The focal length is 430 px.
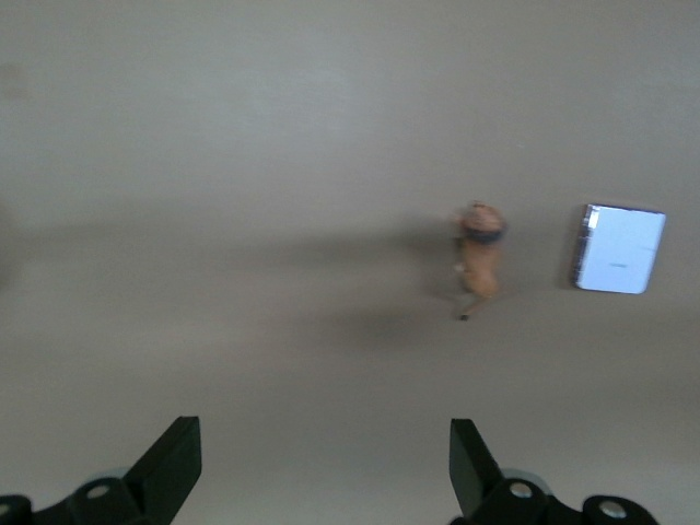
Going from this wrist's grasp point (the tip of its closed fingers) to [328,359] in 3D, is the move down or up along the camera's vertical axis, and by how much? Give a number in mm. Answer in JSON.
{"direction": "down", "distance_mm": 35}

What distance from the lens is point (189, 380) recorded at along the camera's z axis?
449 millimetres

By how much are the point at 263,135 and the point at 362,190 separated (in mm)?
106

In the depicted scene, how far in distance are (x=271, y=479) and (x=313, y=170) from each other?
1.149ft

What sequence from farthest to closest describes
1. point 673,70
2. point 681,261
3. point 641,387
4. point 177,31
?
point 641,387
point 681,261
point 673,70
point 177,31

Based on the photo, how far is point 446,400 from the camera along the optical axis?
46.9 cm

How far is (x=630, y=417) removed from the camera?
0.483 m

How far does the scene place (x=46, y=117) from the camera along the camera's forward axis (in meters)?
0.381

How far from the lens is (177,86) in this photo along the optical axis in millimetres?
380

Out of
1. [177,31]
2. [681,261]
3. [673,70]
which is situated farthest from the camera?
[681,261]

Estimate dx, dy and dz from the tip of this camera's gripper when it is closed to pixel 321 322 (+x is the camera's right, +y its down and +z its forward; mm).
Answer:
(-23, -5, 276)

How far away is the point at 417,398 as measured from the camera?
46.6 centimetres

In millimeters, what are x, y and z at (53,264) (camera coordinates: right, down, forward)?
(-295, -3, 413)

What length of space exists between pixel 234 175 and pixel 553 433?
1.475 feet

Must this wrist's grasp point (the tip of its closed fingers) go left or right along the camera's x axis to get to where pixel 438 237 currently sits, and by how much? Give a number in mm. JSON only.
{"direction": "right", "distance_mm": 95}

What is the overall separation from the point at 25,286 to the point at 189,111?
241mm

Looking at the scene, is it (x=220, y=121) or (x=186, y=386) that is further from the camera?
(x=186, y=386)

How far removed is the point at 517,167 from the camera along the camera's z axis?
1.345 ft

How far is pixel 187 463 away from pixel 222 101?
1.093 ft

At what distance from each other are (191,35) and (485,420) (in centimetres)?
48.8

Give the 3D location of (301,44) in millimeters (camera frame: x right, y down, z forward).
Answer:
(-46, -199, 376)

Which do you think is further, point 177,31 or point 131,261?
point 131,261

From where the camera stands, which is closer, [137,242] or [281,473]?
[137,242]

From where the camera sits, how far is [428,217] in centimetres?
41.9

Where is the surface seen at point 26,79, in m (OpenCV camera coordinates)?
(-0.290, -0.167, 0.373)

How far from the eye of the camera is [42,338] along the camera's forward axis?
1.415ft

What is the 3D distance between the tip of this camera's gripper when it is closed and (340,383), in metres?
0.300
